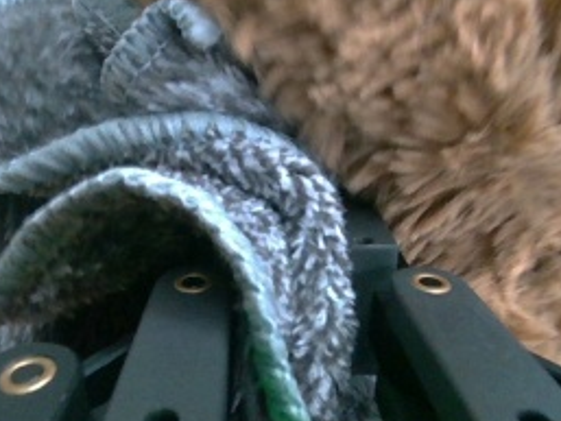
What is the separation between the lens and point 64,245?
85 mm

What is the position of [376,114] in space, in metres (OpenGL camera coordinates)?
(0.018, 0.019, -0.093)

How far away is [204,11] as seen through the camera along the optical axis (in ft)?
0.286

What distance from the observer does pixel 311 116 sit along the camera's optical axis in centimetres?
9.8

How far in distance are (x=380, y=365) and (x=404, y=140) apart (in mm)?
44

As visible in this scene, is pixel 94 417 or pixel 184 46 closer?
pixel 94 417

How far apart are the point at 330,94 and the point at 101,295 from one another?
6.4cm

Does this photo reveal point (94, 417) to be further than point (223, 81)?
No

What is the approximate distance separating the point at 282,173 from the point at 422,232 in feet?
0.136

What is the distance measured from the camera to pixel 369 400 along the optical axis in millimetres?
82

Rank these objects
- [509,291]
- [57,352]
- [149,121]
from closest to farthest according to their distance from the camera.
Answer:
[57,352] → [149,121] → [509,291]

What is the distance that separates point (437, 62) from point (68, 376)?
0.081m

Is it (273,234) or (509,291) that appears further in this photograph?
(509,291)

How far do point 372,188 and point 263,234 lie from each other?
0.033 m

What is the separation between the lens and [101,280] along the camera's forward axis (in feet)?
0.307

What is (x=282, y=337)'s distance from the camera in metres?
0.071

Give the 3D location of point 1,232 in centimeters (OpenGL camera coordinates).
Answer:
(-6.3, -0.5, -10.2)

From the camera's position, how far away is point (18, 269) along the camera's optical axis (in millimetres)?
86

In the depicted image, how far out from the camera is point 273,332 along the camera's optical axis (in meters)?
0.069

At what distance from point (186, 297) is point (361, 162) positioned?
0.046 metres

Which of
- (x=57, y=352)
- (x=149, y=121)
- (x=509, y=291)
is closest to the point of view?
(x=57, y=352)

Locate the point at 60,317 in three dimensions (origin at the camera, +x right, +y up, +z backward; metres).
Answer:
(-0.046, -0.022, -0.095)

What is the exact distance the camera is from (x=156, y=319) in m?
0.068
